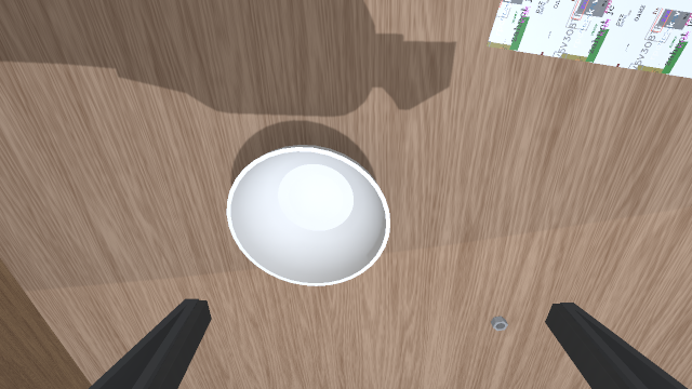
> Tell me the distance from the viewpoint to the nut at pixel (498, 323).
31.8 cm.
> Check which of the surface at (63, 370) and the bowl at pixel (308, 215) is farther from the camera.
The surface at (63, 370).
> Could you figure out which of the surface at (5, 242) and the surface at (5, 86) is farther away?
The surface at (5, 242).
